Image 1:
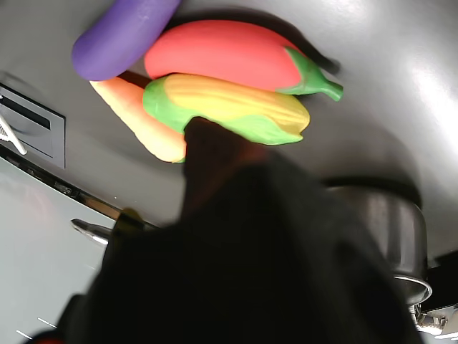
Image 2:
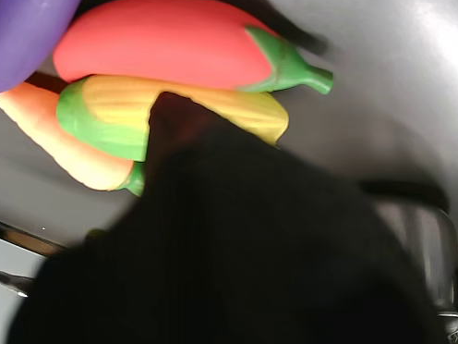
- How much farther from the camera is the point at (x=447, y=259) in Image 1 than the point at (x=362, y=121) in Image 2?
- 0.157 meters
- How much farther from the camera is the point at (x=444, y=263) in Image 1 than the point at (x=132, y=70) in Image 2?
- 0.208 meters
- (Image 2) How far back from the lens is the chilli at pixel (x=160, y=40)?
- ~0.155 meters
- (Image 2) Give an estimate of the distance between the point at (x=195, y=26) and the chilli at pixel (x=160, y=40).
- ~0.016 meters
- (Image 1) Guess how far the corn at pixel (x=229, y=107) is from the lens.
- ~0.194 meters
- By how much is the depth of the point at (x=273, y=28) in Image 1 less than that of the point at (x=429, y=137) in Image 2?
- 0.052 meters
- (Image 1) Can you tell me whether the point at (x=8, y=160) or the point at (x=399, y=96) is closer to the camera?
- the point at (x=399, y=96)
